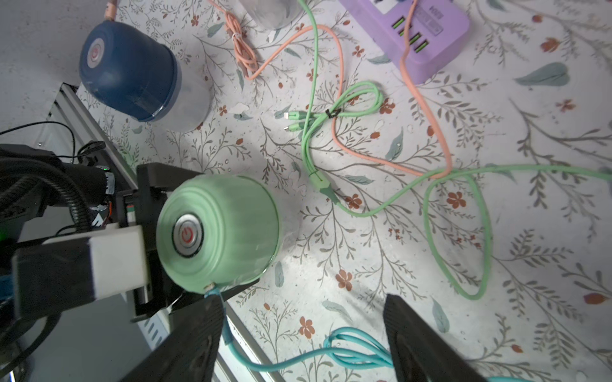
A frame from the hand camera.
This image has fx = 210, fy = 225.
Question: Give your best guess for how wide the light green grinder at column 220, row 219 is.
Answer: 8.6 cm

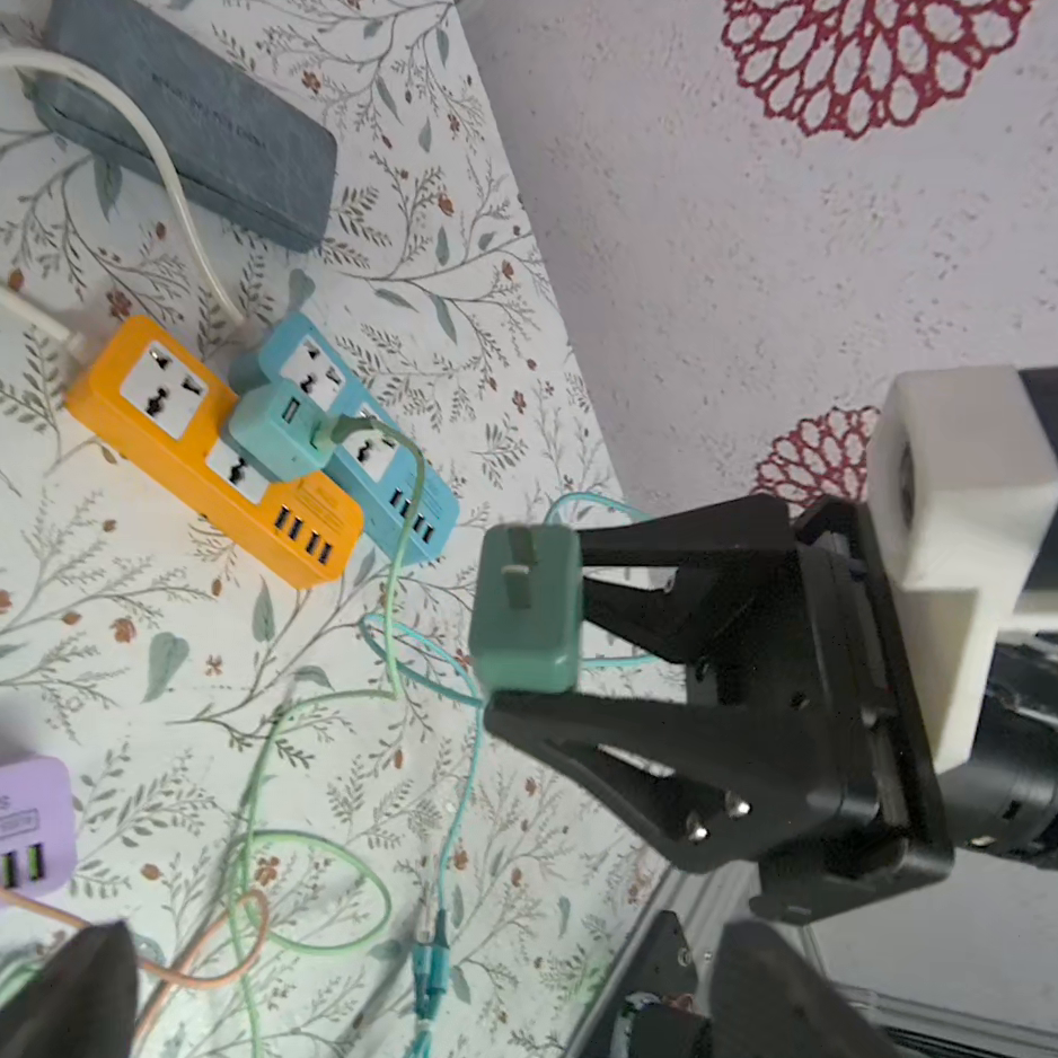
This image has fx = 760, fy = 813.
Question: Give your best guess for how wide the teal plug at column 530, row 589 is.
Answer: 2.8 cm

